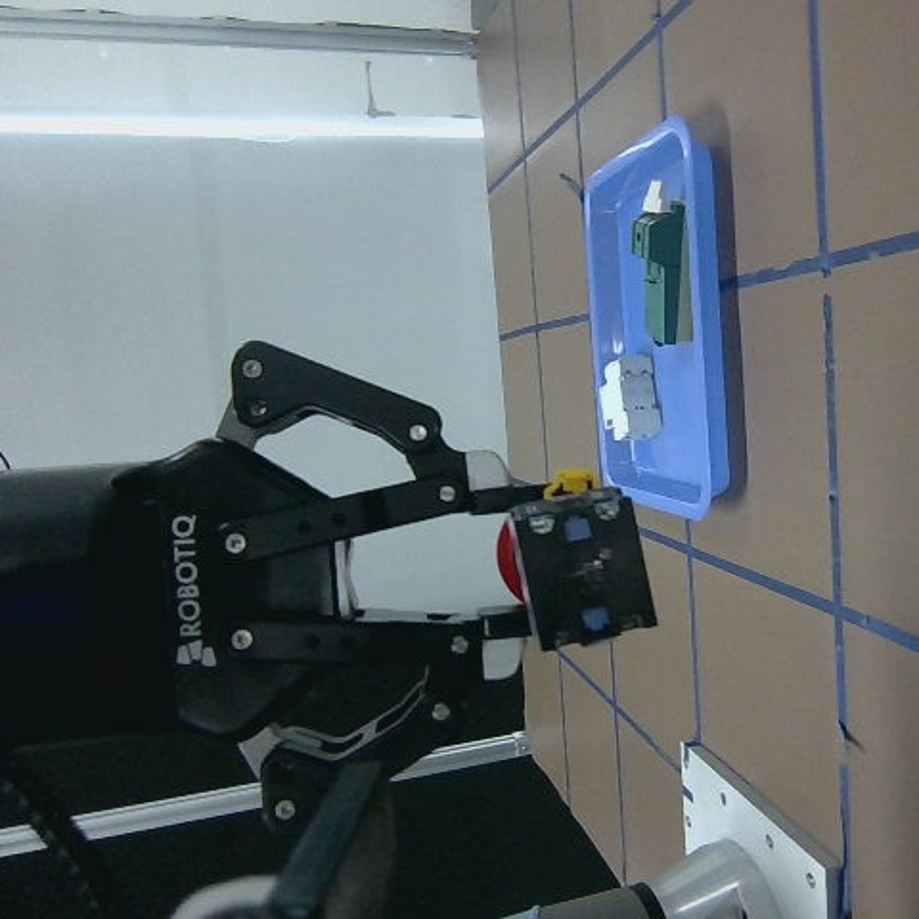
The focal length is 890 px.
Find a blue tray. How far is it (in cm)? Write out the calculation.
Pixel: (674, 470)
Opposite edges: (645, 136), (666, 511)
Span in pixels = √((666 − 645)² + (511 − 136)²) = 376 px
Actual span ≈ 33.3 cm
Distance from the camera = focal length × actual span / span in pixels = 890 × 33.3 / 376 = 78.8 cm
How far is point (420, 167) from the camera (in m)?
2.021
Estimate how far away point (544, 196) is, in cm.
116.9
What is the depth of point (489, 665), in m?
0.268
